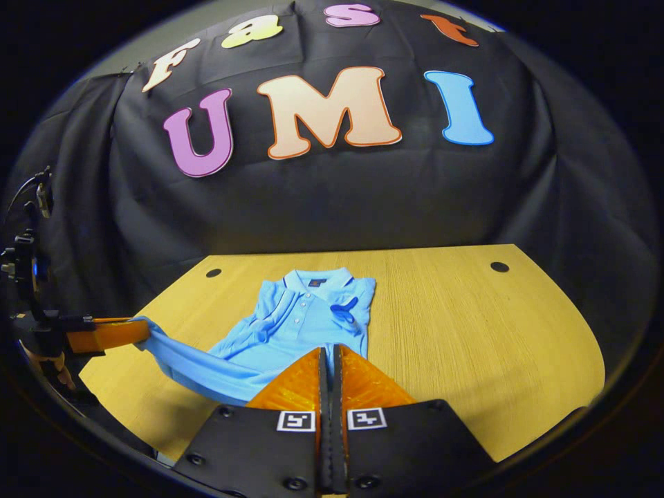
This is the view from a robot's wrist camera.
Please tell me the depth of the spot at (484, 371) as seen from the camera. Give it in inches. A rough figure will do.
9 inches.
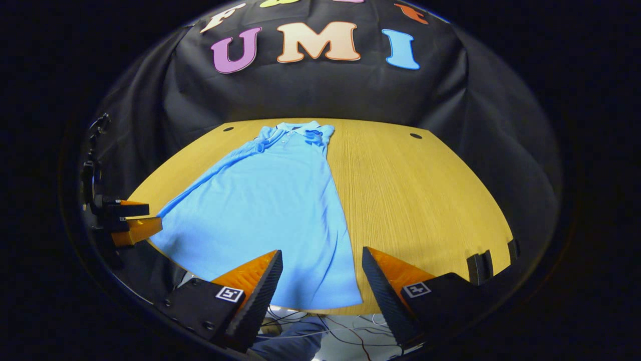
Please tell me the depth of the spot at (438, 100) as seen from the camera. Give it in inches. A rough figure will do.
21 inches.
